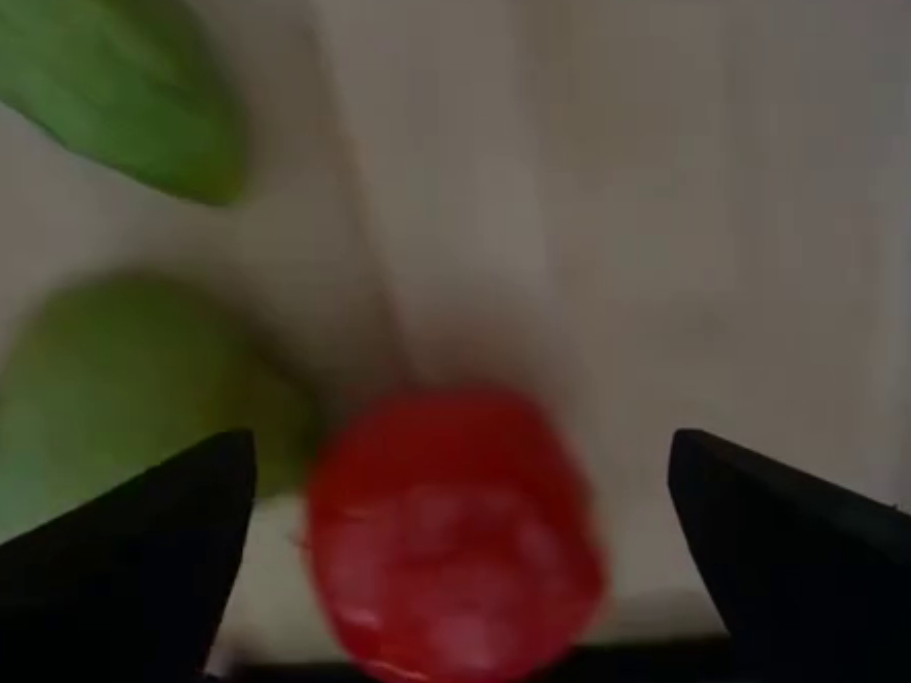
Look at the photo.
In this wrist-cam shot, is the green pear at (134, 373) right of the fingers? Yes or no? No
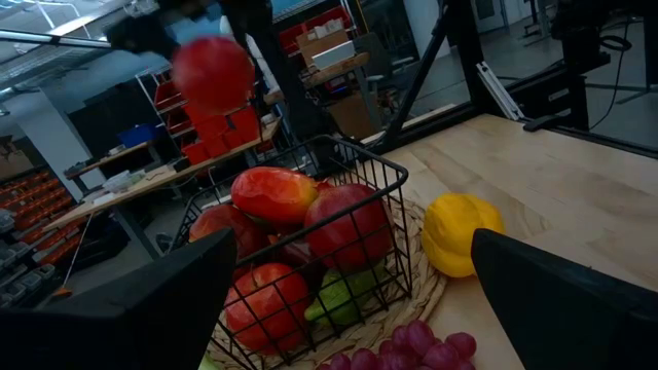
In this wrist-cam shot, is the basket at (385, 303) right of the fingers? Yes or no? Yes
